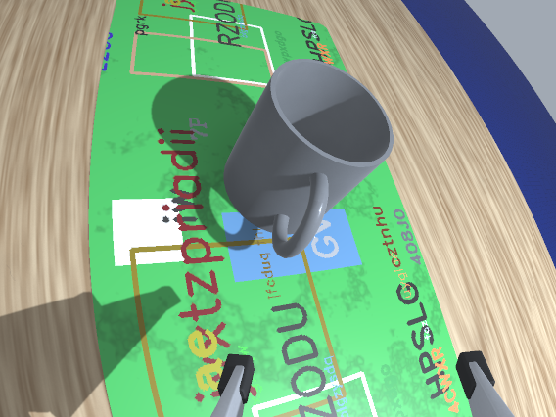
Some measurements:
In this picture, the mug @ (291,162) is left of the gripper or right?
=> Left.
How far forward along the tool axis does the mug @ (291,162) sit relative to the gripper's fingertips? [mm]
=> Around 101 millimeters.
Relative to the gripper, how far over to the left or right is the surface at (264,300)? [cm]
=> 5.3 centimeters left.
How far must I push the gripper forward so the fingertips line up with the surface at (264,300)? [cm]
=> Around 10.0 centimeters.
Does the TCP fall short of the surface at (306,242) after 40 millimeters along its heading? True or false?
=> True.
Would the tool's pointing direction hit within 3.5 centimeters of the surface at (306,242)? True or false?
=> True.
